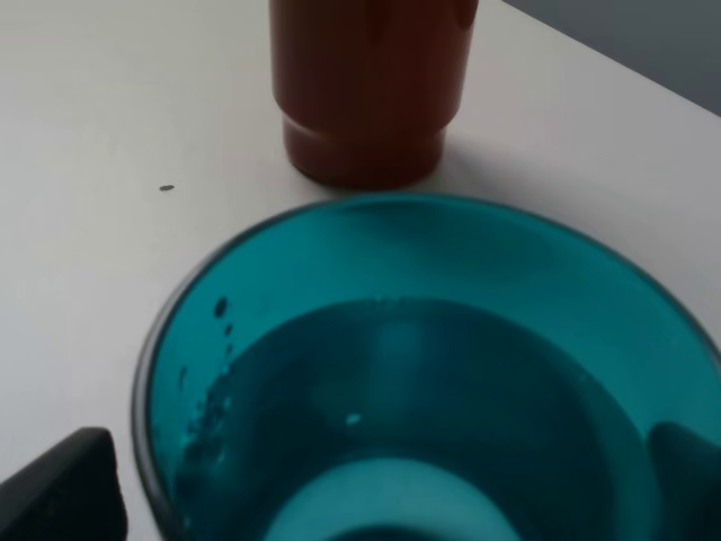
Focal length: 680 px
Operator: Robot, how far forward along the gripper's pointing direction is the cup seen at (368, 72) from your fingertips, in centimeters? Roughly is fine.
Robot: 15 cm
